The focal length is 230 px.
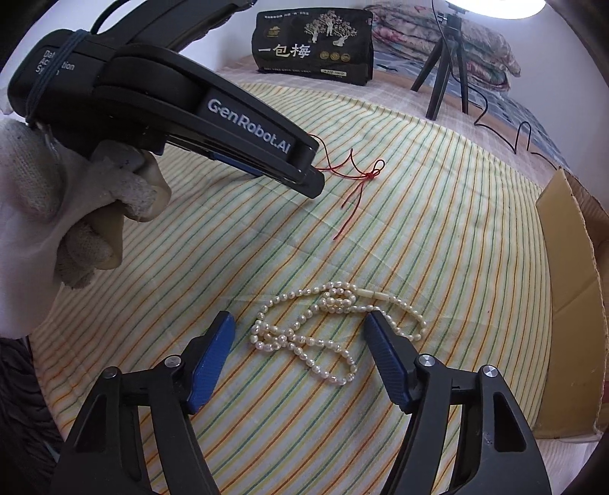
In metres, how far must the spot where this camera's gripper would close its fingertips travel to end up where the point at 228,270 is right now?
0.051

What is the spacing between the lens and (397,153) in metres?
0.193

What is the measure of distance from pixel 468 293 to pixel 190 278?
0.173 m

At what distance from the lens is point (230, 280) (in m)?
0.131

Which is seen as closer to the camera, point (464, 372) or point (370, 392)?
point (464, 372)

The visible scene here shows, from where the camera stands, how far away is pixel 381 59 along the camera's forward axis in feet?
1.872

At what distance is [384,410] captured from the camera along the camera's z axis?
9.0cm

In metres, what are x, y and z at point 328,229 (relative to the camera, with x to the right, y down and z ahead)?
(0.018, -0.015, 0.146)

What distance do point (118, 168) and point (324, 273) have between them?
0.376 ft

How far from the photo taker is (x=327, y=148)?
197 millimetres

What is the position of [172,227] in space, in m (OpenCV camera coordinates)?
(-0.093, -0.019, 0.155)

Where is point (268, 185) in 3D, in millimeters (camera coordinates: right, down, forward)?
(-24, -51, 171)

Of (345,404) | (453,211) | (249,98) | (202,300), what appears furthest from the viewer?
(453,211)

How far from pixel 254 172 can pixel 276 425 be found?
17.0 centimetres

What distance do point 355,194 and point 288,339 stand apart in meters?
0.109

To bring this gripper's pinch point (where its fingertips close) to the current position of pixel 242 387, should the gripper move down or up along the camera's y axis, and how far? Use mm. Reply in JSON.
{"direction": "down", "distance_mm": 29}

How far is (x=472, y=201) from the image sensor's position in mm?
160

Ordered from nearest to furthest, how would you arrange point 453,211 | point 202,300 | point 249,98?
1. point 249,98
2. point 202,300
3. point 453,211

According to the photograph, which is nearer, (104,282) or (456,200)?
(104,282)

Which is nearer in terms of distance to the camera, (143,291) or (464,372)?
(464,372)

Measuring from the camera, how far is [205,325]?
117mm

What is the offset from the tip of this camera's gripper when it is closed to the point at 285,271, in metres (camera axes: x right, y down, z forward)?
(-0.009, -0.026, 0.003)

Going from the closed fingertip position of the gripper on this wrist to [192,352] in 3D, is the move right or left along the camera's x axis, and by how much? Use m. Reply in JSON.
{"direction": "left", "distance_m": 0.042}

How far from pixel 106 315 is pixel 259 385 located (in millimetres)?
119

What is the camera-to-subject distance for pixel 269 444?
0.273 ft

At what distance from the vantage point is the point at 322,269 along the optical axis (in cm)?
13.2

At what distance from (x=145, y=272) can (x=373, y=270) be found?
0.485ft
